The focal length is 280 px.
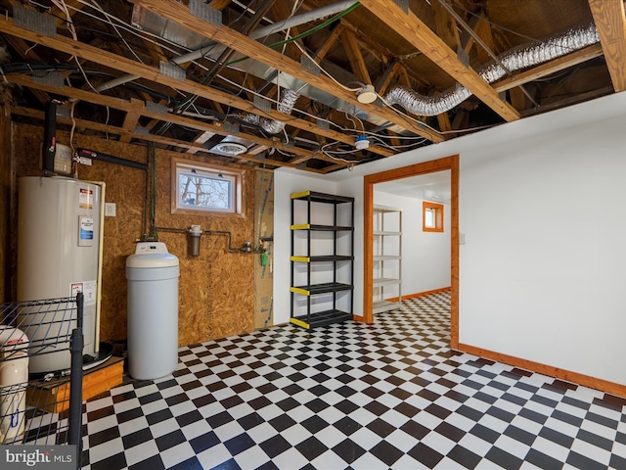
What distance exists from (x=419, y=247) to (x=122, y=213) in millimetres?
5972

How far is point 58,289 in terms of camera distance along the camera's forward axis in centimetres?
233

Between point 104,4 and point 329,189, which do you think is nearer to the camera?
point 104,4

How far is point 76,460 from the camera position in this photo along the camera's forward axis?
1086 mm

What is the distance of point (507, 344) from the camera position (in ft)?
10.3

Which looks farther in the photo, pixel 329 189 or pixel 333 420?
pixel 329 189

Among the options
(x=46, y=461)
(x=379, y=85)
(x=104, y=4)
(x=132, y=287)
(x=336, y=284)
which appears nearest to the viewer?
(x=46, y=461)

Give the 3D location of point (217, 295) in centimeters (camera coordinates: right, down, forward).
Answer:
(-128, 81, 381)

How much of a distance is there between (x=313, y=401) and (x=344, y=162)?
2937 millimetres

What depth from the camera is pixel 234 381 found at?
2.71 meters

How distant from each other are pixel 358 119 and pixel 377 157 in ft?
3.71

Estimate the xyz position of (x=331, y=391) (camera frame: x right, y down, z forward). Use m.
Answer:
(0.16, 1.39, 2.53)

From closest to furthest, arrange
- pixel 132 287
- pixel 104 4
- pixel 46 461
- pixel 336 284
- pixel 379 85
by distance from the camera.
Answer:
1. pixel 46 461
2. pixel 104 4
3. pixel 379 85
4. pixel 132 287
5. pixel 336 284

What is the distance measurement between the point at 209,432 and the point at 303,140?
2.81 metres

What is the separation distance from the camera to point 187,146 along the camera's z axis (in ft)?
10.6

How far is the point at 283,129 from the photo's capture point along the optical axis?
2783 millimetres

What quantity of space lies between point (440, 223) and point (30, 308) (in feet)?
25.6

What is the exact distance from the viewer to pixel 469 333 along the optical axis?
11.2ft

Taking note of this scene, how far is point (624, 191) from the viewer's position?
2508 mm

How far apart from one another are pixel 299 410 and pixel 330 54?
290cm

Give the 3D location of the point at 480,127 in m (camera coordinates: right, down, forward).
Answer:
(1.66, -1.06, 2.80)

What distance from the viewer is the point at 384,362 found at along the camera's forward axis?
313 centimetres

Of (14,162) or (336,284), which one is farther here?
(336,284)
